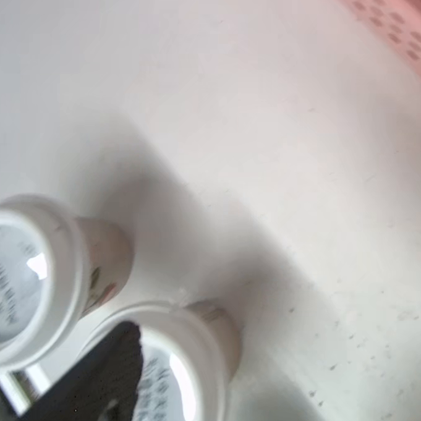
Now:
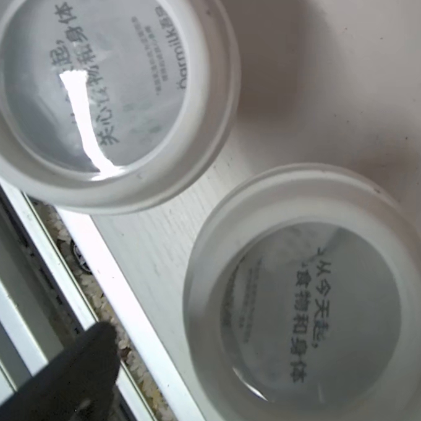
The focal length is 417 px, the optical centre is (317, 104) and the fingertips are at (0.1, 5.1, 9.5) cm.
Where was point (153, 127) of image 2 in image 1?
[35, 306]
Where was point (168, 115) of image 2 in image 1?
[43, 296]
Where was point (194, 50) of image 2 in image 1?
[46, 256]
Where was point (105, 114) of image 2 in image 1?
[10, 305]
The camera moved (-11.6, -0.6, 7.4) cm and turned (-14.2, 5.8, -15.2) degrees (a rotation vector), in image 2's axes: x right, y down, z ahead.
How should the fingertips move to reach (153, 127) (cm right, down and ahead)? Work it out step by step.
Same point in image 1: (35, 306)
Lens distortion: small
With the camera's turn undone = (35, 306) rotated by (14.2, -5.8, 15.2) degrees = (-41, 117)
Disparity in x = -41 - 153 = -194 px
Pixels from centre = -41 - 317 = -358 px
Depth = (focal length * move right - pixels from centre * move ahead) / disparity = (417 * (-11.6) - (-358) * 7.4) / (-194) = (-4837.2 - (-2649.2)) / (-194) = -2188 / (-194) = 11.3 cm
Right of the camera = (x - centre x) * depth / focal length = (153 - 317) * 11.3 / 417 = -4.4 cm
Down from the camera = (y - centre y) * depth / focal length = (127 - 104) * 11.3 / 417 = 0.6 cm
From the fingertips = (right, down, depth) - fingertips = (-4.4, 0.6, 11.3) - (0.1, 5.1, 9.5) = (-4.5, -4.5, 1.8) cm
Between the fingers? no
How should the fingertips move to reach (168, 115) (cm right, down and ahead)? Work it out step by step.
Same point in image 1: (43, 296)
Lens distortion: small
With the camera's turn undone = (43, 296) rotated by (14.2, -5.8, 15.2) degrees = (-32, 110)
Disparity in x = -32 - 168 = -200 px
Pixels from centre = -32 - 317 = -349 px
Depth = (focal length * move right - pixels from centre * move ahead) / disparity = (417 * (-11.6) - (-349) * 7.4) / (-200) = (-4837.2 - (-2582.6)) / (-200) = -2254.6 / (-200) = 11.3 cm
Right of the camera = (x - centre x) * depth / focal length = (168 - 317) * 11.3 / 417 = -4.0 cm
Down from the camera = (y - centre y) * depth / focal length = (115 - 104) * 11.3 / 417 = 0.3 cm
From the fingertips = (right, down, depth) - fingertips = (-4.0, 0.3, 11.3) - (0.1, 5.1, 9.5) = (-4.1, -4.8, 1.8) cm
Between the fingers? no
